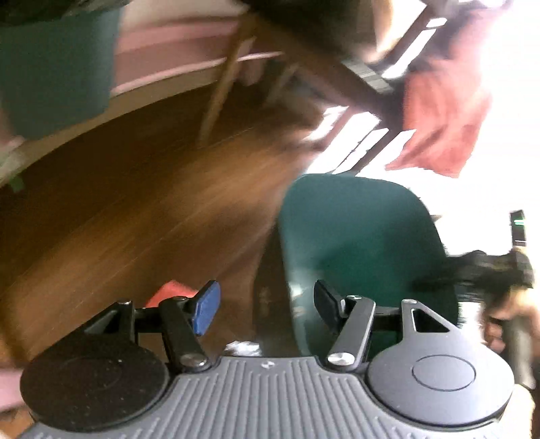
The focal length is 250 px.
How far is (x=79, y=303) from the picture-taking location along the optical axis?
382 mm

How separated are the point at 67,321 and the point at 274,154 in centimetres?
73.2

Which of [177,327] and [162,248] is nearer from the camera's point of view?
[177,327]

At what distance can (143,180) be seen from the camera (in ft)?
1.860

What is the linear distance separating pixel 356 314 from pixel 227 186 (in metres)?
0.606

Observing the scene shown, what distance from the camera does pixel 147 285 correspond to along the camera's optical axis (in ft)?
1.524

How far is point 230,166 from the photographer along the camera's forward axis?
688mm

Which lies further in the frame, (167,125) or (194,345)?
(167,125)

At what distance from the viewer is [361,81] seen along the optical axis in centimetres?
37.3

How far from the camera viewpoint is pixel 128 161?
1.875 feet

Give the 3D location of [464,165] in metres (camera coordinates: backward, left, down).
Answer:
(-0.393, -0.404, -0.124)

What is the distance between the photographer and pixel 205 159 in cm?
66.8

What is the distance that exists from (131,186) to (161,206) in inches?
3.93

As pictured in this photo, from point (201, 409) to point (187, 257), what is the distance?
515mm

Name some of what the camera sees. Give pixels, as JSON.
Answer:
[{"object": "white scrap", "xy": [243, 347]}]

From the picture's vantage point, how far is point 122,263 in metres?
0.461

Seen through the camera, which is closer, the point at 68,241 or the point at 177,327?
the point at 177,327

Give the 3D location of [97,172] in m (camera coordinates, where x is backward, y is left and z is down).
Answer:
(-0.523, 0.442, -0.137)
